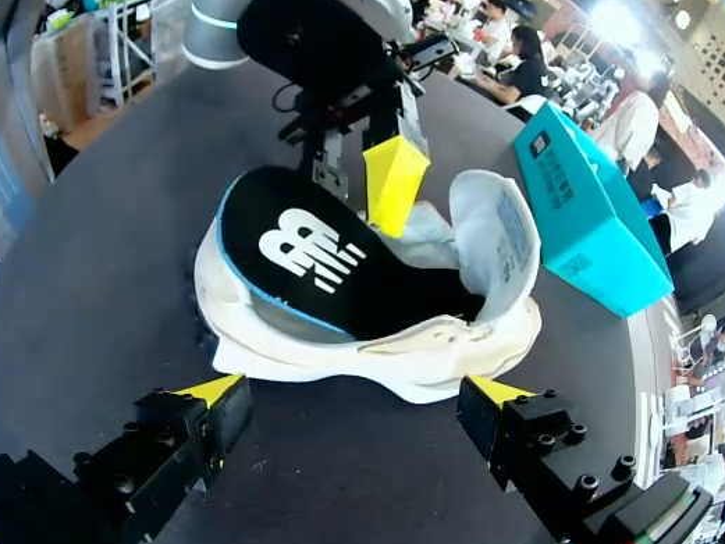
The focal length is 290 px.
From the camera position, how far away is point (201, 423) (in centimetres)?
6.5

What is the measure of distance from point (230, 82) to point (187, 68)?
0.111 m

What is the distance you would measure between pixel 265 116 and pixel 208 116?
3.04 inches

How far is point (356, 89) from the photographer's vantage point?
5.67 inches

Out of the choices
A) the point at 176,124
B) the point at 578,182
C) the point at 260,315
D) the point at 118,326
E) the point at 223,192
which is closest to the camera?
the point at 260,315

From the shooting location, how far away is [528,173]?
0.476 meters

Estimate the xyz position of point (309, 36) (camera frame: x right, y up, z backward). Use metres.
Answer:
(-0.028, 0.130, -0.121)

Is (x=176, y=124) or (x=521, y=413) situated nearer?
(x=521, y=413)

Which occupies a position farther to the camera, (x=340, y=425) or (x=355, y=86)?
(x=340, y=425)

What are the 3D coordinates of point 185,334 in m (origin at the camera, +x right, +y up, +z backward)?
(-0.132, -0.047, -0.188)

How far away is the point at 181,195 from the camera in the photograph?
0.783ft

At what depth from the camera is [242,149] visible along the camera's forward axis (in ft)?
0.954

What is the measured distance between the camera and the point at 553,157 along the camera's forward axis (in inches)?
16.01

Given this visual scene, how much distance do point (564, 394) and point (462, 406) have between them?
291mm

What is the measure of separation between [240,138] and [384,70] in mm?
230

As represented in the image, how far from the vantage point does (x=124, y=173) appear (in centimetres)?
22.5

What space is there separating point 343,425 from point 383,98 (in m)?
0.219

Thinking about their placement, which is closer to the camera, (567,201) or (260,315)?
(260,315)

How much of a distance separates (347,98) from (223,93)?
0.308m

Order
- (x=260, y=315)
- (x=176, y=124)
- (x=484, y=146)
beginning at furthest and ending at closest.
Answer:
1. (x=484, y=146)
2. (x=176, y=124)
3. (x=260, y=315)

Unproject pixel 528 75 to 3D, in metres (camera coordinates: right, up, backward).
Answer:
(0.970, 1.138, -1.217)

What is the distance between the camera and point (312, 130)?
0.560 feet

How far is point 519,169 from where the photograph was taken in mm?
504
